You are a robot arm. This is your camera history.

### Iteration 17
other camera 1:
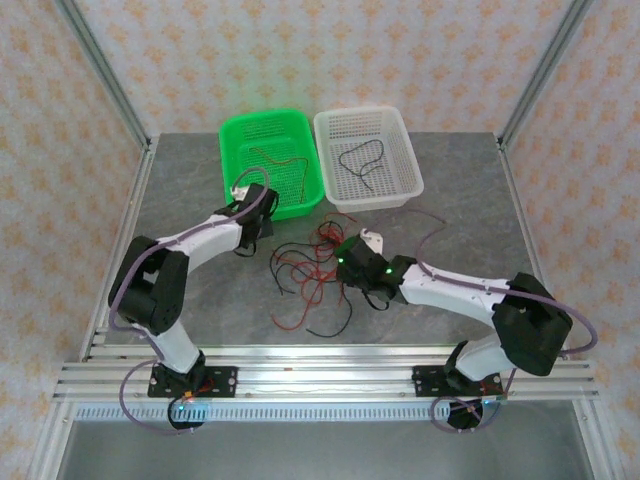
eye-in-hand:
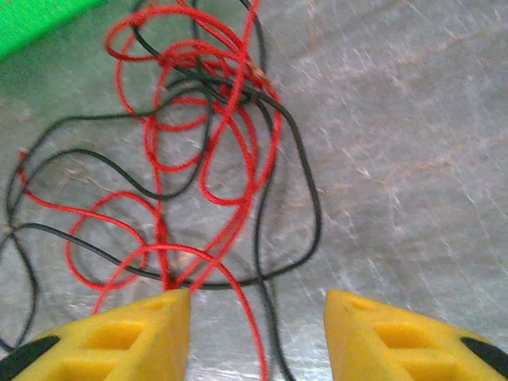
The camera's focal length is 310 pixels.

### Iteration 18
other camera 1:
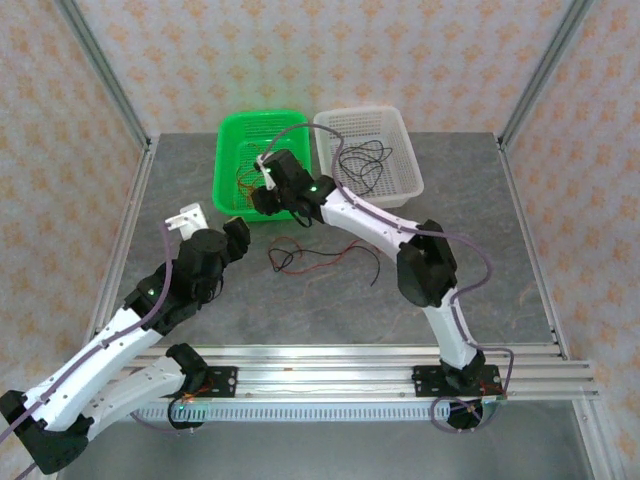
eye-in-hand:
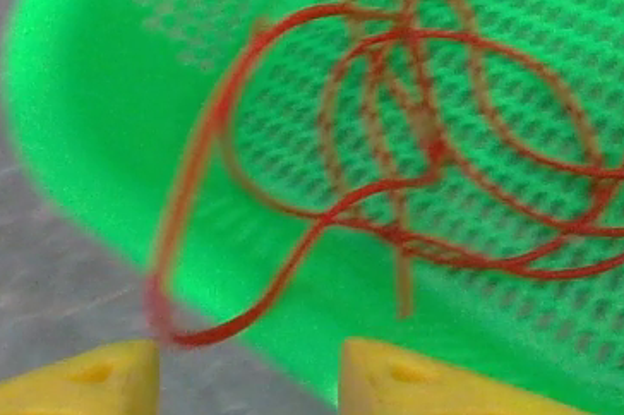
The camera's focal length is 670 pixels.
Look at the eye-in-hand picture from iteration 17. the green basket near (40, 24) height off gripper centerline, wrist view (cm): up by 8.2
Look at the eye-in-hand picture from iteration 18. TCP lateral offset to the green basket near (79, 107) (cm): left by 5.2
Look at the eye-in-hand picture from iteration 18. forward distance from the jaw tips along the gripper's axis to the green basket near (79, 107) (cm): 11.6
